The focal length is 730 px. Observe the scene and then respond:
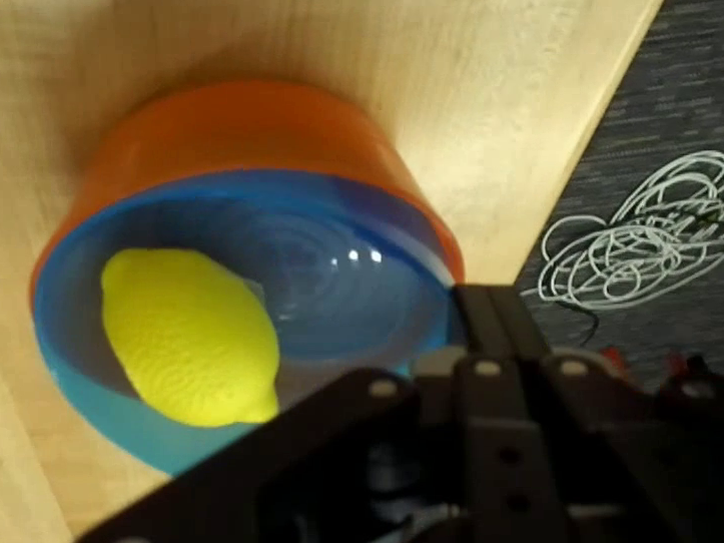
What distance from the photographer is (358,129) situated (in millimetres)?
198

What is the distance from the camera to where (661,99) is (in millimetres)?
1597

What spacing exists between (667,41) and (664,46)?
0.038 feet

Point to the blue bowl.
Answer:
(345, 295)

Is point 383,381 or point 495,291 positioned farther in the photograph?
point 495,291

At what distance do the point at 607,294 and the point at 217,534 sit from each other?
7.130ft

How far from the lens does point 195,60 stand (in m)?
0.20

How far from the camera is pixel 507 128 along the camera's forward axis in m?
0.23

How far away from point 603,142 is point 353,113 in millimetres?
1592

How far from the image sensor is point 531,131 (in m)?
0.23

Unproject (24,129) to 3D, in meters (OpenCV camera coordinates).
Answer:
(-0.096, -0.040, 0.207)

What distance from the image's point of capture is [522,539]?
0.08 metres

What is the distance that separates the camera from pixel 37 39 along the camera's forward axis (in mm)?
185

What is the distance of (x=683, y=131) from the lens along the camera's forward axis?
5.495 feet

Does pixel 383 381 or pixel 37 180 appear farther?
pixel 37 180

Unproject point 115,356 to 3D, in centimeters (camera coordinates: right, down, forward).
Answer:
(-6.4, 2.2, 19.2)

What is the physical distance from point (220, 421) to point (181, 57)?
9.7cm

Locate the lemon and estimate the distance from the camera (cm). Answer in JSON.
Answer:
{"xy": [191, 336], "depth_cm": 18.3}

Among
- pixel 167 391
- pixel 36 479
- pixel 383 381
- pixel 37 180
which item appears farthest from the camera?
pixel 36 479
